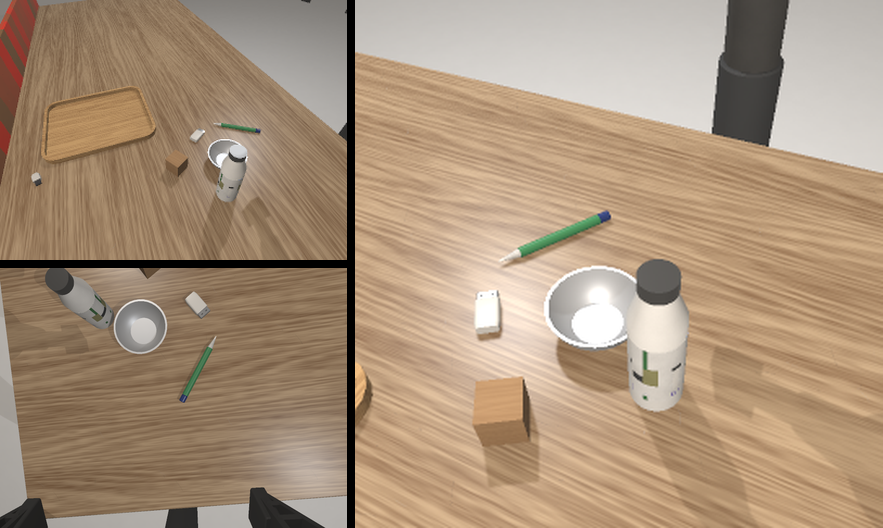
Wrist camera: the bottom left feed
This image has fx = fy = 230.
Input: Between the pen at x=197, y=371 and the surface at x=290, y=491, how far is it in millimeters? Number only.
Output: 262
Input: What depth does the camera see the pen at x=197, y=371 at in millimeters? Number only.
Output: 398
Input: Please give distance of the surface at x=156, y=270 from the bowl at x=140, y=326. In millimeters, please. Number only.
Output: 102
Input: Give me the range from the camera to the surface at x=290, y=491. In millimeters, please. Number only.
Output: 399
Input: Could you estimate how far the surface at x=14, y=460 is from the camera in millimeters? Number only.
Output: 1354
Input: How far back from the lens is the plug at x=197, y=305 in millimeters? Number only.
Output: 396
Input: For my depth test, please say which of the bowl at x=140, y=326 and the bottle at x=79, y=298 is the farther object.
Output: bowl
